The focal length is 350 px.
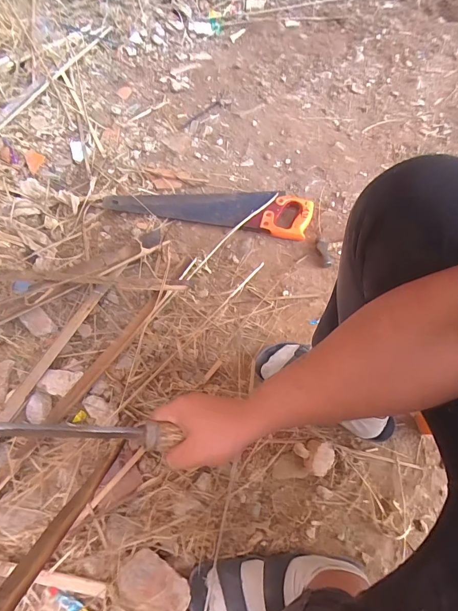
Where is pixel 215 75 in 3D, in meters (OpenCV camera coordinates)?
(-0.048, -0.838, 1.266)

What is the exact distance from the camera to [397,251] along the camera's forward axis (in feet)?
1.130

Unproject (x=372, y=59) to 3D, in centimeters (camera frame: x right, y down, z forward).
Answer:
(52.6, -90.3, 126.7)

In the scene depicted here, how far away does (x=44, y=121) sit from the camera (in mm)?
1114

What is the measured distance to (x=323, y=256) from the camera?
0.827 metres

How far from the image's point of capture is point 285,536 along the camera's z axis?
0.576 m

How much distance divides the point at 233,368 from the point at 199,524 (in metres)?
0.269

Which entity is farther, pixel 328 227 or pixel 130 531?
pixel 328 227

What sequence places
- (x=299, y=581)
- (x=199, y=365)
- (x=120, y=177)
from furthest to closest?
(x=120, y=177) > (x=199, y=365) > (x=299, y=581)

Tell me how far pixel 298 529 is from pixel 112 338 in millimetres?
497

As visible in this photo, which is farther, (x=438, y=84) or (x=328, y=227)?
(x=438, y=84)

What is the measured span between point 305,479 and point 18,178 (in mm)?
1029

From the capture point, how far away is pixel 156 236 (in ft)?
2.725

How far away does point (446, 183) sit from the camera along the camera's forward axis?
355 millimetres

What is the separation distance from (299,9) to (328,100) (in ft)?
2.201

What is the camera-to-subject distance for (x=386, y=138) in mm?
1032

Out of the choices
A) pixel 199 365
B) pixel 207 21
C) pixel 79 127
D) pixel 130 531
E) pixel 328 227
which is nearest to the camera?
pixel 130 531

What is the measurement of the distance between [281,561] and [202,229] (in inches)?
27.09

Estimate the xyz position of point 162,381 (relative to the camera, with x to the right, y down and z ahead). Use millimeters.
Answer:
(-128, 146, 690)

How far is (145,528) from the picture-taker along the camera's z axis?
56.1cm

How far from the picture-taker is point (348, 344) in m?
0.311

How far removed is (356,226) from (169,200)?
621 mm

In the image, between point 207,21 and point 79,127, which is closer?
point 79,127
